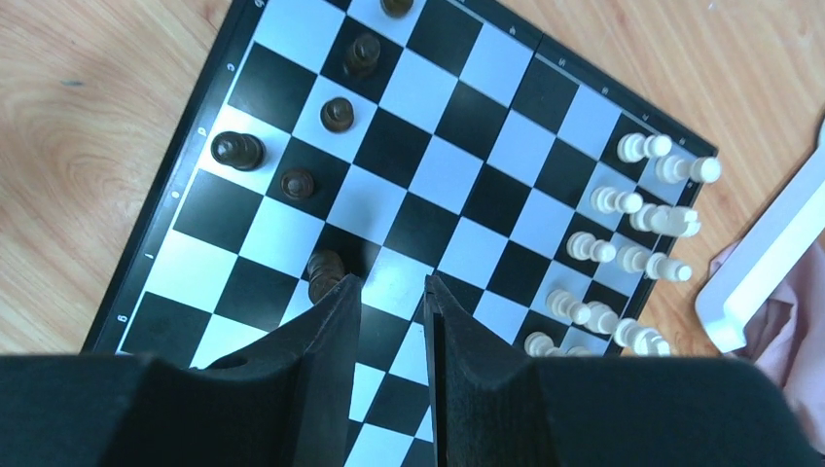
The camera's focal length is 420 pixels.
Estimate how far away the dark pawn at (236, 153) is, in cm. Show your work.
Real size: about 1.3 cm
Edge pixels: (234, 167), (240, 133)
Size in the image = sqrt((240 - 234)^2 + (167 - 133)^2) = 35 px
Distance = focal length * real size / size in the image = 420 * 1.3 / 35 = 15.6 cm
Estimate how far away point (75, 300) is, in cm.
20.3
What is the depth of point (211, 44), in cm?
20.0
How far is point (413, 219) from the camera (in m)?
0.220
